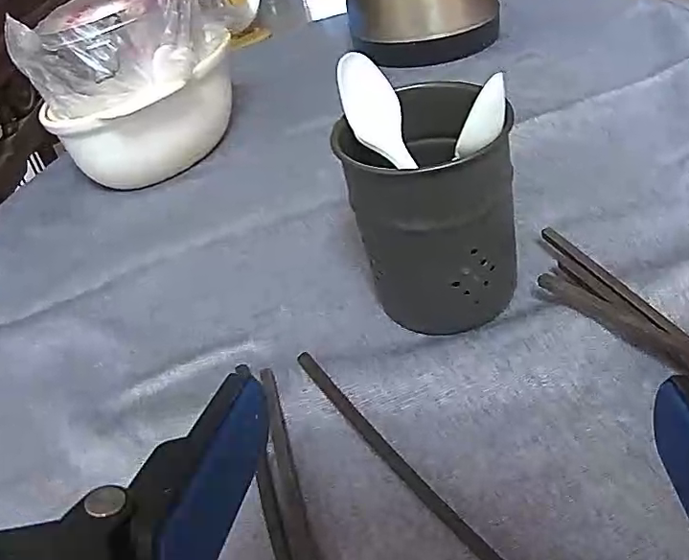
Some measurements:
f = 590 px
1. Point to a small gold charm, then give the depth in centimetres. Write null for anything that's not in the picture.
null
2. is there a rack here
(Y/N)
N
3. Find the distance between pixel (160,3) and the bagged dish at (110,35). Report lengths in centimetres. Write null for anything that's not in the picture.
around 4.7 cm
4. What's the distance from my viewpoint to pixel (141,245), in centimetres?
around 41.1 cm
5. Where in the image do you see the dark grey utensil holder, and how far from the camera (in centimetres)? Write null for anything that's not in the picture.
(424,221), 24.5 cm
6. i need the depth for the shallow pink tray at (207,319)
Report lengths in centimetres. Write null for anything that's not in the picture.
null
